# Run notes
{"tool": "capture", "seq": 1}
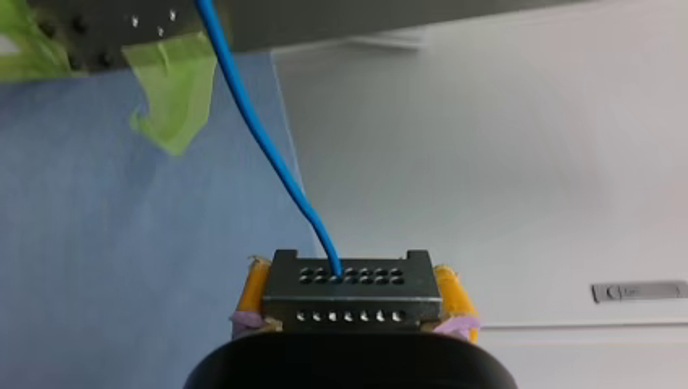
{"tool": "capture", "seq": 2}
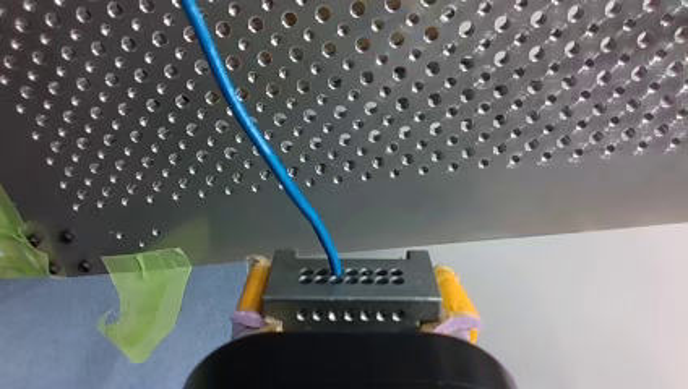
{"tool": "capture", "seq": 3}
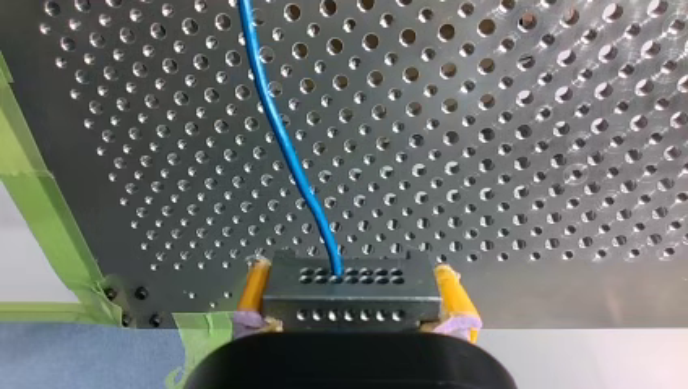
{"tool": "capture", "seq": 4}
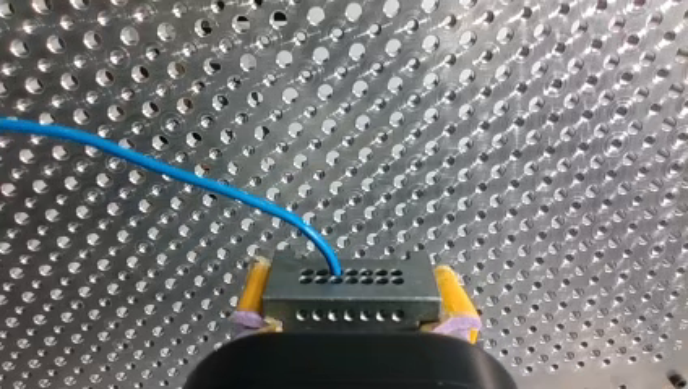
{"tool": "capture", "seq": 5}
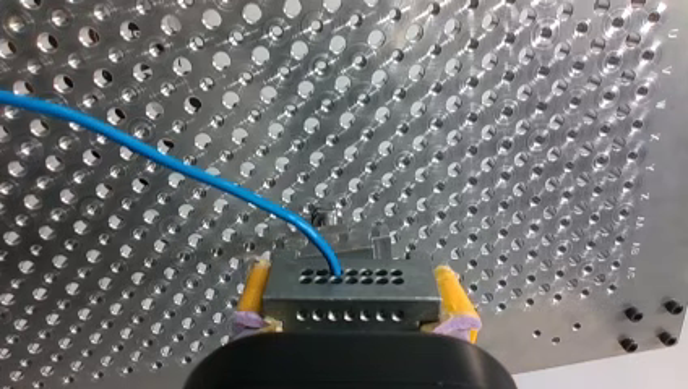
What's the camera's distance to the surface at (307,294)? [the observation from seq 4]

Estimated at 11.5cm.

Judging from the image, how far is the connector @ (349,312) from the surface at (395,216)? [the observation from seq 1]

Estimated: 51.7cm.

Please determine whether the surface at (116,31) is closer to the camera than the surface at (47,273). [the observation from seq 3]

Yes

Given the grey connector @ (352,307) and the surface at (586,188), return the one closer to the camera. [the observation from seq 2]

The grey connector @ (352,307).

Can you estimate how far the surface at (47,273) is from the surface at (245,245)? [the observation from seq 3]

I get 18.6cm.

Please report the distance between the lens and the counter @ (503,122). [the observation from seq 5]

About 28.2cm.

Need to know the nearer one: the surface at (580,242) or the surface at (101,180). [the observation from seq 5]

The surface at (101,180) is closer.

